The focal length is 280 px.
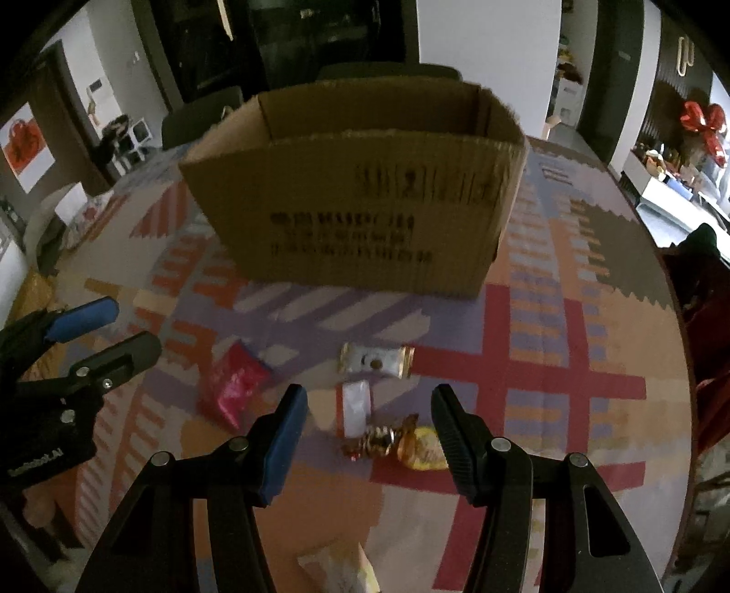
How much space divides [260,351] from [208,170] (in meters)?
0.16

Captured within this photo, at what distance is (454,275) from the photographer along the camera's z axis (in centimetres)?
21.5

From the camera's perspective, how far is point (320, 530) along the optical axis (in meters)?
0.16

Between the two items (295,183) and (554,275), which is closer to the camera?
(295,183)

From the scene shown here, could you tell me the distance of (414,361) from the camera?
221 mm

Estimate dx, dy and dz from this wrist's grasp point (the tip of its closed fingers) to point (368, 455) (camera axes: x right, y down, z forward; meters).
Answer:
(-0.001, 0.063, 0.051)

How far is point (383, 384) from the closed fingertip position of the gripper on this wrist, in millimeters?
88

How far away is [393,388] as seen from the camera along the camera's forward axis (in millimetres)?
212

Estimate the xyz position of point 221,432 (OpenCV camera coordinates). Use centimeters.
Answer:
(-12.6, 10.2, 20.2)

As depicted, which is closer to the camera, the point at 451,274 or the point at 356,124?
the point at 451,274

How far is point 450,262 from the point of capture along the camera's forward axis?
201 mm

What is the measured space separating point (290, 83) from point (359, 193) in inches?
61.38

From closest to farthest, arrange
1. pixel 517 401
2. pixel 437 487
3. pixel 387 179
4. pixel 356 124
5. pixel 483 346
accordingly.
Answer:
pixel 387 179, pixel 437 487, pixel 517 401, pixel 483 346, pixel 356 124

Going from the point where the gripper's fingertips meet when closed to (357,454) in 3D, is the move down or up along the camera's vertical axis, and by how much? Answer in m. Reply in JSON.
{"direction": "down", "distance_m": 0.064}

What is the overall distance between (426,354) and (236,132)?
0.878 ft

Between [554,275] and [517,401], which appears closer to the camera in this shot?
[517,401]

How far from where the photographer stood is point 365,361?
21.6 centimetres

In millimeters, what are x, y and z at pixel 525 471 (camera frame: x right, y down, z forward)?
(43, 43, 60)

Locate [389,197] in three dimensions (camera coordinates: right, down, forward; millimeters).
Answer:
(12, -70, 159)

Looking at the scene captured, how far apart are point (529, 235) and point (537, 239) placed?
0.036 ft

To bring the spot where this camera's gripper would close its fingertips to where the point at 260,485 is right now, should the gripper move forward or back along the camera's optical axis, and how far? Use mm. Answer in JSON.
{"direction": "back", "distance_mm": 69}

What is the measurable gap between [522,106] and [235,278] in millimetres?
1375

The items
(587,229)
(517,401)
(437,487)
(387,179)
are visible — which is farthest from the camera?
(587,229)

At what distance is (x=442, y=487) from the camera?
0.17 meters

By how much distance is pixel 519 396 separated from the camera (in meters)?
0.20

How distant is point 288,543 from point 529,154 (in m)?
0.61

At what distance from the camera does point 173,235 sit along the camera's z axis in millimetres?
350
